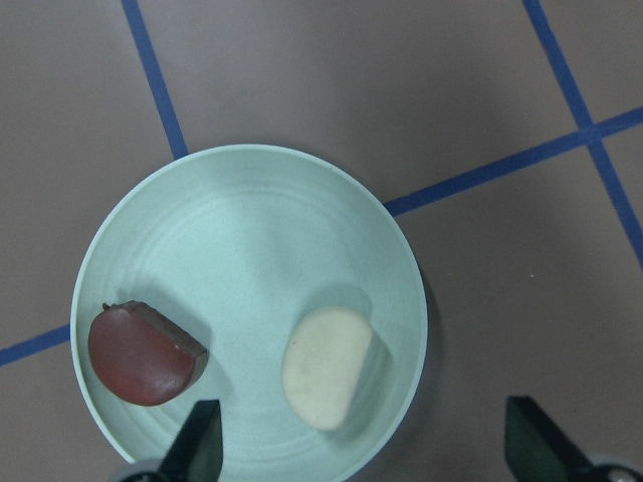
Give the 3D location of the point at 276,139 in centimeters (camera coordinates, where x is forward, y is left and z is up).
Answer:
(28.9, 3.1, 6.3)

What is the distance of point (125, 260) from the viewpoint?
274 millimetres

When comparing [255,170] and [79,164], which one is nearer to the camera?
[255,170]

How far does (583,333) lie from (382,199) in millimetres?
141

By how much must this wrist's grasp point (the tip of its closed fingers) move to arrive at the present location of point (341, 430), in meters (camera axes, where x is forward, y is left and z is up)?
(0.104, 0.003, -0.050)

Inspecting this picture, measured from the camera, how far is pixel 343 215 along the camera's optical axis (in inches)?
10.75

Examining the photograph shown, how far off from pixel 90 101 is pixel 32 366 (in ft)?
0.55

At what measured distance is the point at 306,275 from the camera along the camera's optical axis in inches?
10.95

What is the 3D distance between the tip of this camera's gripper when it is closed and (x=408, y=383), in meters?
0.10

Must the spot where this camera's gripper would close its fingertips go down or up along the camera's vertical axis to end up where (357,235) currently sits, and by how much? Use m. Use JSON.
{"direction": "up", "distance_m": 0.061}

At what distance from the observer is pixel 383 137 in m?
0.29

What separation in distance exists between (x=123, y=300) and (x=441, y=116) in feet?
0.73

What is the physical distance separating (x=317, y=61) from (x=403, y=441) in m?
0.24

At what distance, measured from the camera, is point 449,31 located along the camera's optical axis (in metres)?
0.29

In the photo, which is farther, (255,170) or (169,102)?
(169,102)

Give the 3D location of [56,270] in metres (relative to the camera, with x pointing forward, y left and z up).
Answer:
(0.288, 0.167, -0.019)

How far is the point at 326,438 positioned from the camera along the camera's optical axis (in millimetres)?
265

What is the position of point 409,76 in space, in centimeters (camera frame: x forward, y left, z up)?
(28.8, -5.2, 10.2)

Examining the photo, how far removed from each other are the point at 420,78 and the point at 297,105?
0.08 meters

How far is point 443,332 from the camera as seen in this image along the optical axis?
27.5 centimetres

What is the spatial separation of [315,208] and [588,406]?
19.5cm

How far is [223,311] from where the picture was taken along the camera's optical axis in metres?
0.28

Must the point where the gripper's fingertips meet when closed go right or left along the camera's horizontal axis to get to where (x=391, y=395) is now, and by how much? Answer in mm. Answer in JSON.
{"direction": "right", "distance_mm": 24}

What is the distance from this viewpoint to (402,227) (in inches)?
11.07
